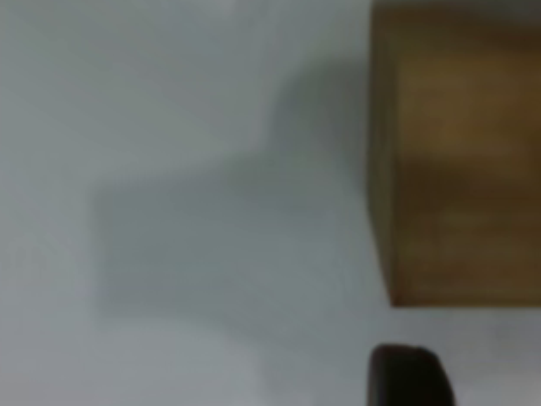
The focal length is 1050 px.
Answer this for the image: point (456, 89) closer to the camera than point (226, 80)? Return a boolean.
=> true
What's the depth of point (489, 111) in this frame?
=> 12.0 cm
Okay, how far behind point (446, 7) does point (238, 372) sit?
=> 2.3 cm
how far apart point (226, 80) and point (489, 111)
=> 4.3 cm
depth from camera for point (420, 358)
=> 12.2 cm
Please report the distance between the lens and point (441, 179).
=> 12.3 cm
